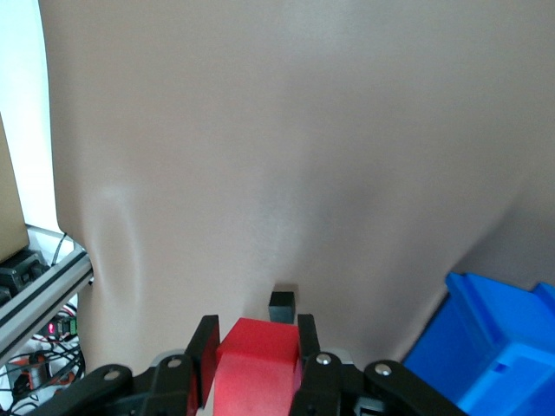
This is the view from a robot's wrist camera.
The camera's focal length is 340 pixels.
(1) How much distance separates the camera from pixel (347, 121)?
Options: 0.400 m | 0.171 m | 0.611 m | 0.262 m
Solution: 0.400 m
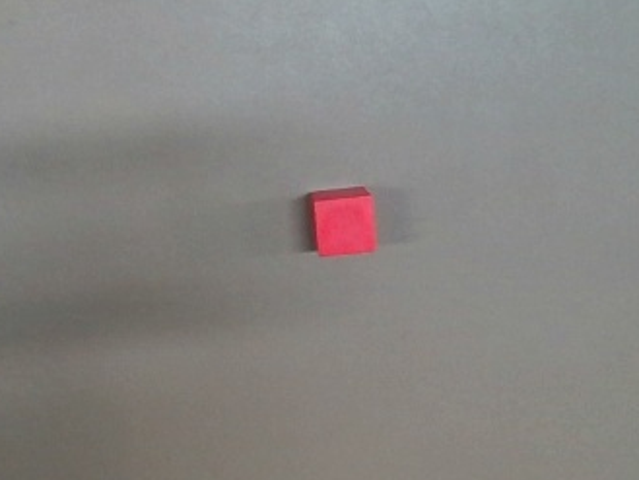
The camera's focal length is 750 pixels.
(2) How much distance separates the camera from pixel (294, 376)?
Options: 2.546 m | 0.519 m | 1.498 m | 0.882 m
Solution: 0.519 m
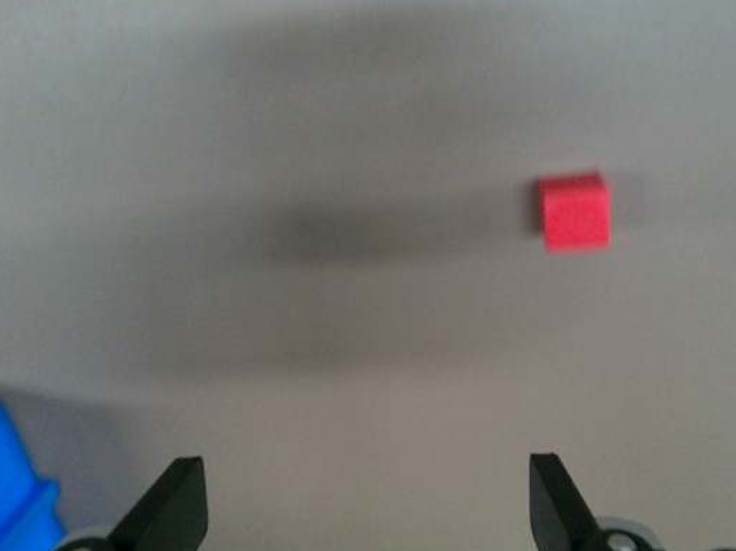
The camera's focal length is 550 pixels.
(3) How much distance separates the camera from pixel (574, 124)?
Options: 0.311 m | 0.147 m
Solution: 0.311 m
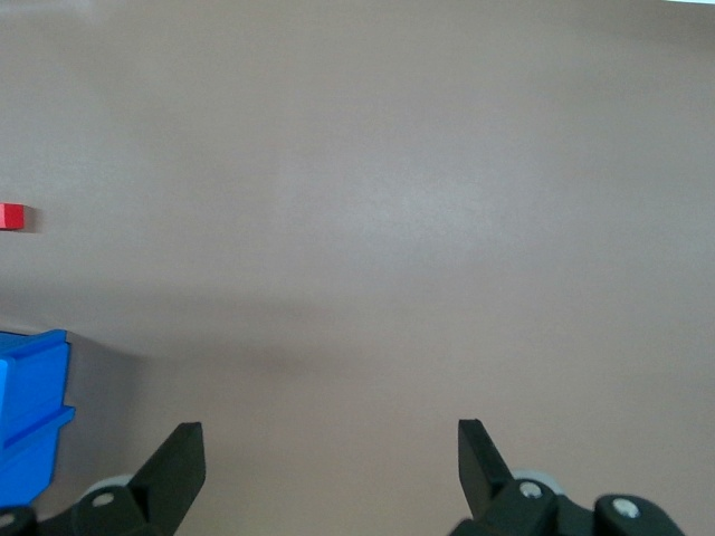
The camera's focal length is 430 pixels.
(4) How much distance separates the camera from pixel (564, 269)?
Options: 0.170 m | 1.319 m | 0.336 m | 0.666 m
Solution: 0.666 m
